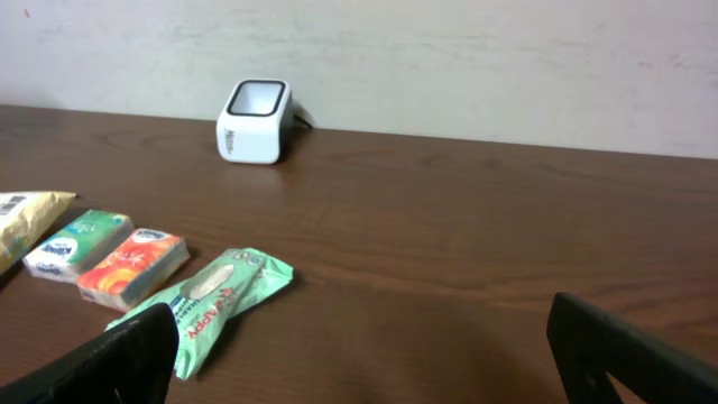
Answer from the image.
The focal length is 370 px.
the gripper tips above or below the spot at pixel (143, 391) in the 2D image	Above
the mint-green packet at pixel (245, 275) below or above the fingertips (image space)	Above
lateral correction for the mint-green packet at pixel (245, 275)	Left
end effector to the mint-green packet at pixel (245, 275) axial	0.17 meters
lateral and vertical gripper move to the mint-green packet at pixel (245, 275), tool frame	0.09 meters left; 0.10 meters down
